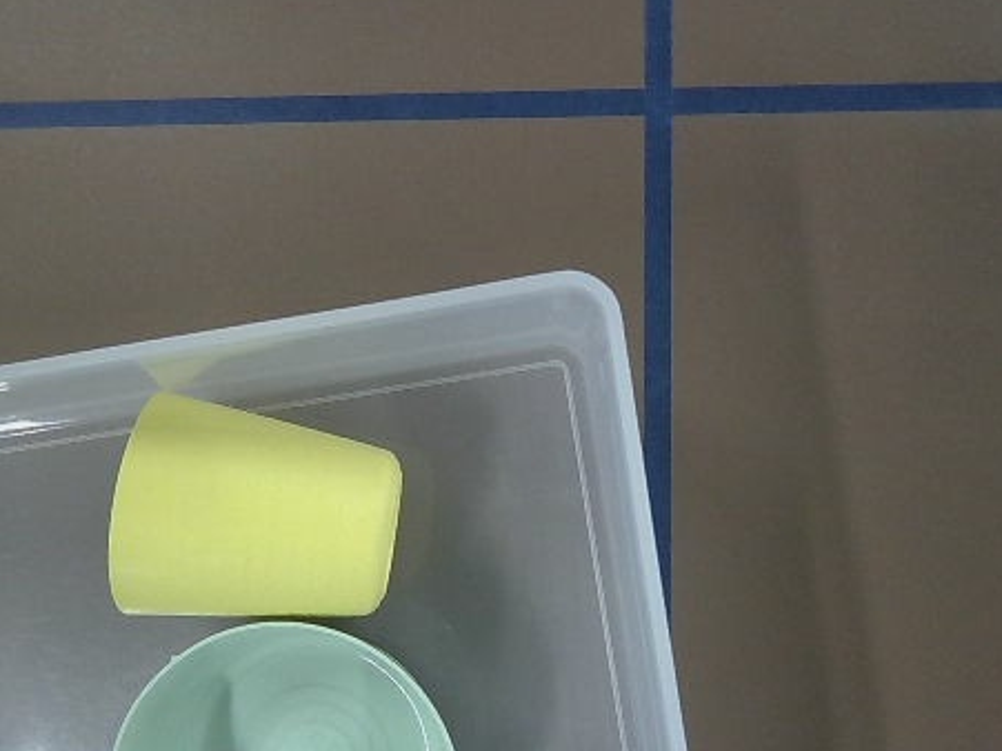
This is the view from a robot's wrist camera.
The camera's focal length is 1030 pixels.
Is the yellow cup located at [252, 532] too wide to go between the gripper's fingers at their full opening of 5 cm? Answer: yes
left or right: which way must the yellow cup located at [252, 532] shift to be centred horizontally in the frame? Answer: right
